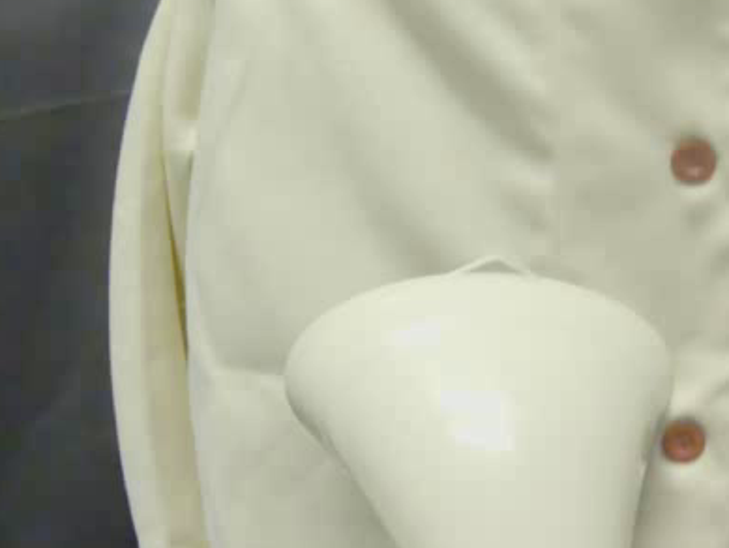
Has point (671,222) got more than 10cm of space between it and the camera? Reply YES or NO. YES.
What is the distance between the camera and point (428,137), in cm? 19.7cm.
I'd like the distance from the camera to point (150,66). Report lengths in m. 0.237m.
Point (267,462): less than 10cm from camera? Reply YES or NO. NO.
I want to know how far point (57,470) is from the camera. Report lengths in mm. 373mm.
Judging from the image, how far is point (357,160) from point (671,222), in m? 0.105m.
